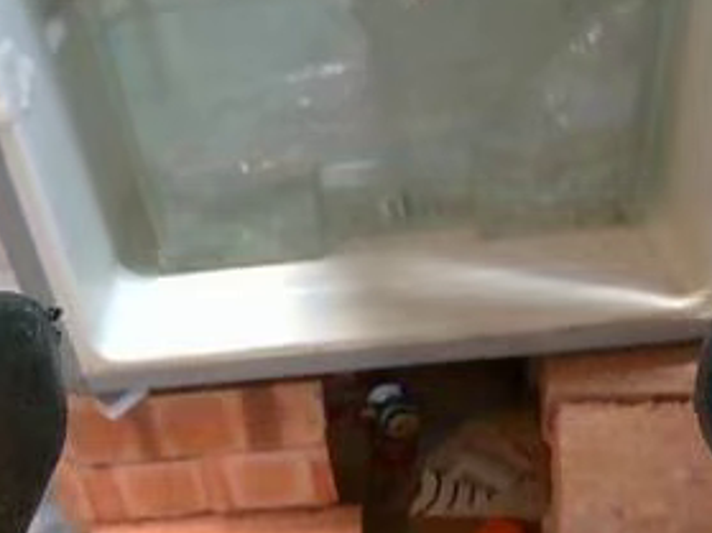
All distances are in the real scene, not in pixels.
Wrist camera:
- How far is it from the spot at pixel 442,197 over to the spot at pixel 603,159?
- Around 11 cm, point to point.
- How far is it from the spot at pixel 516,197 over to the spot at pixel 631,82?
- Around 10 cm, point to point.
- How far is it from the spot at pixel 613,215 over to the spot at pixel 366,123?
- Around 18 cm, point to point.
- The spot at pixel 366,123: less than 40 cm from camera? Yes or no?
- no
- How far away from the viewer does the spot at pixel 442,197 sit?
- The depth is 70 cm.
